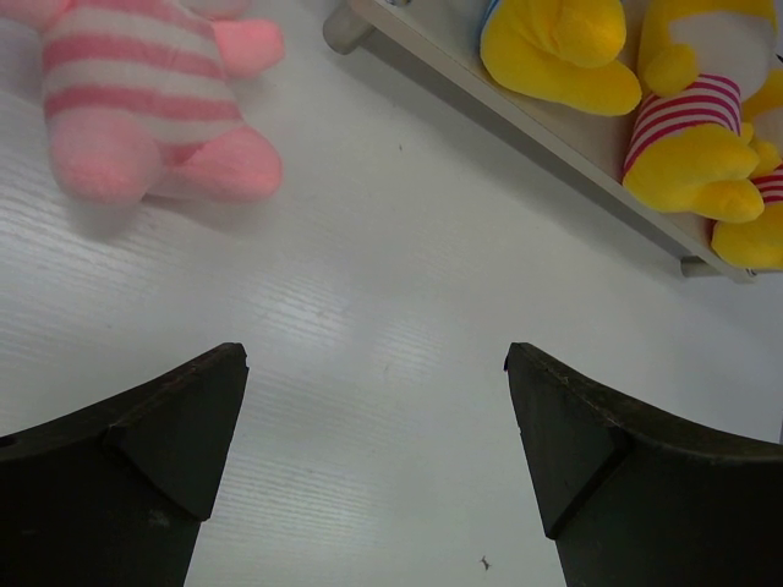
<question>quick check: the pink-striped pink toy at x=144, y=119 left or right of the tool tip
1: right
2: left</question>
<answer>2</answer>
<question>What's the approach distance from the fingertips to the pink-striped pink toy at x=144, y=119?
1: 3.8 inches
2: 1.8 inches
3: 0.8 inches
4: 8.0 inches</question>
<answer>1</answer>
